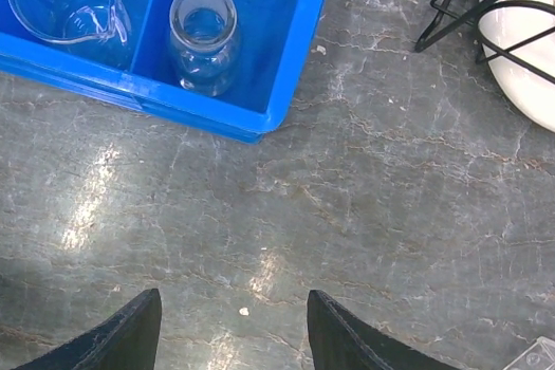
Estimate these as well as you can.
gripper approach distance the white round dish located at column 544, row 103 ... 16.9 cm.
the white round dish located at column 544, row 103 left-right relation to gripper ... Right.
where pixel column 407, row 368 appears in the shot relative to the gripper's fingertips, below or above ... Below.
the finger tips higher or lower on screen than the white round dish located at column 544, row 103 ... Lower.
